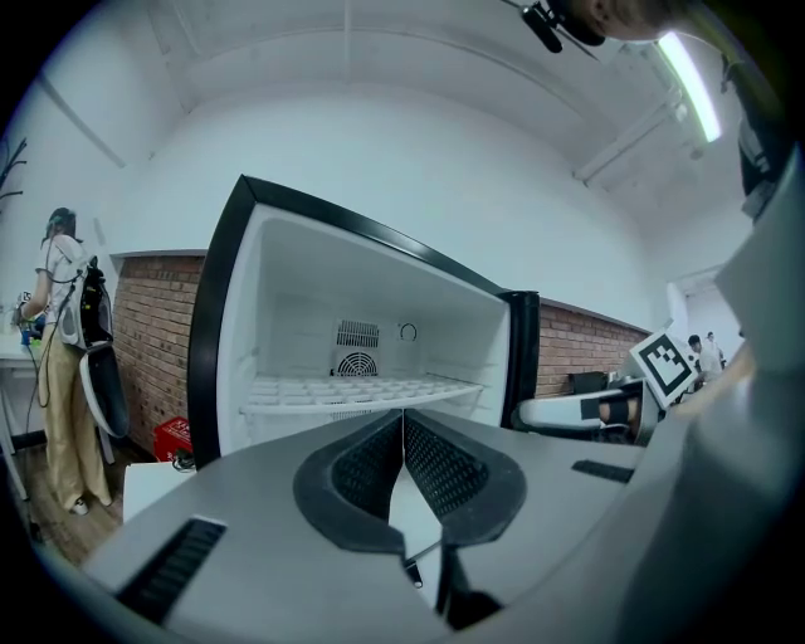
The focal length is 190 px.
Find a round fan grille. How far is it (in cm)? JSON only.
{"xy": [355, 366], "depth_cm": 35.2}
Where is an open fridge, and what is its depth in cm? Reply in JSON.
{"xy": [366, 315], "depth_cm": 37.8}
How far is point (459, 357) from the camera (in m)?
0.372
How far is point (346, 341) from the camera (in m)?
0.350
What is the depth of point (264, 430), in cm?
25.2
